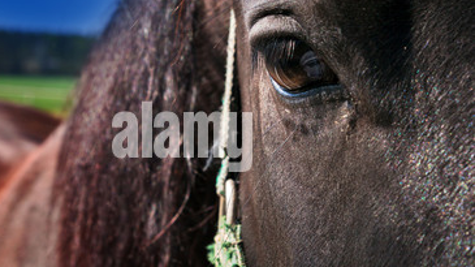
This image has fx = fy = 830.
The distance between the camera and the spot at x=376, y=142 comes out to 41.2 cm.
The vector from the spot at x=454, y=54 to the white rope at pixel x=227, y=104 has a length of 17.4 cm.
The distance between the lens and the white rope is 53.7 cm.
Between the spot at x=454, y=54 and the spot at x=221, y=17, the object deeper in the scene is the spot at x=221, y=17.
